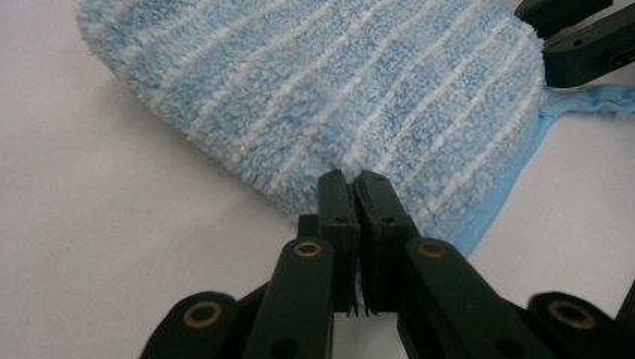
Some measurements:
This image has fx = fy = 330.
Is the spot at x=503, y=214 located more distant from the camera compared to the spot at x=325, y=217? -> yep
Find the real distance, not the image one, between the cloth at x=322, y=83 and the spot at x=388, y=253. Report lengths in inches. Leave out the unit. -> 2.7
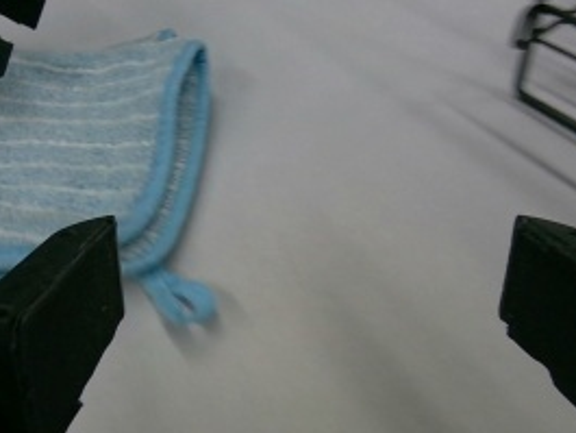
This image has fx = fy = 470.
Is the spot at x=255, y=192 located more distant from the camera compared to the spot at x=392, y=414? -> yep
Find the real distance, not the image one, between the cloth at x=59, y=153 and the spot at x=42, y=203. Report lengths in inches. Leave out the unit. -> 1.3
